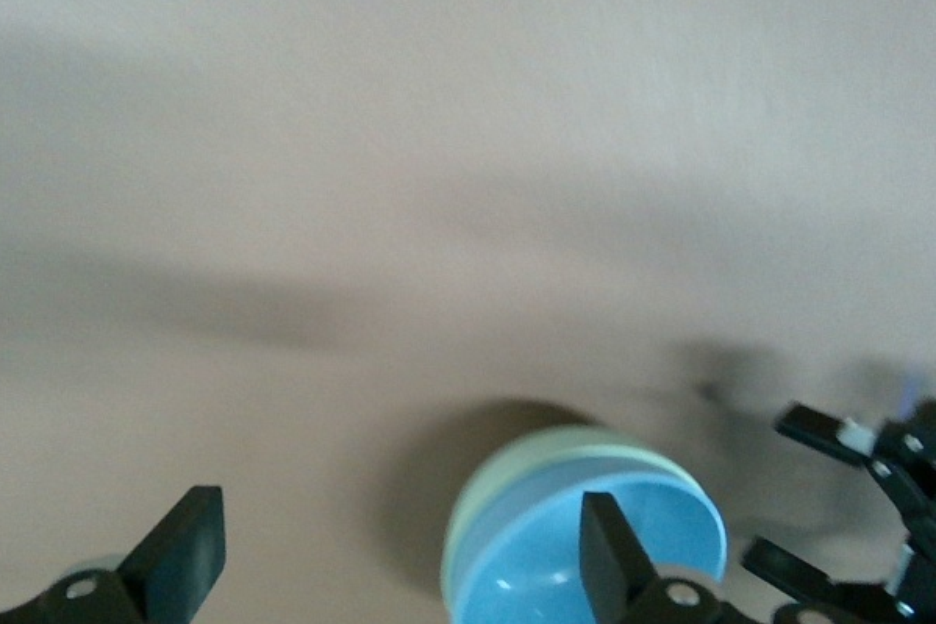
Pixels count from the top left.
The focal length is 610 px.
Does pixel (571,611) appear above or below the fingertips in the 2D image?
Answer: In the 2D image, pixel (571,611) is below the fingertips.
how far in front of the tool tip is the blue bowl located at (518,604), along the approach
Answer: The blue bowl located at (518,604): 4.9 in.
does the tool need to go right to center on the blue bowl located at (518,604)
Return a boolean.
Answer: True
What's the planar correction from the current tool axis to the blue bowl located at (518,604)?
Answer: It's 1.9 in right and 4.0 in down in the gripper's frame.
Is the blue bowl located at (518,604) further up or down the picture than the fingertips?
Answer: In the picture, the blue bowl located at (518,604) appears further down.
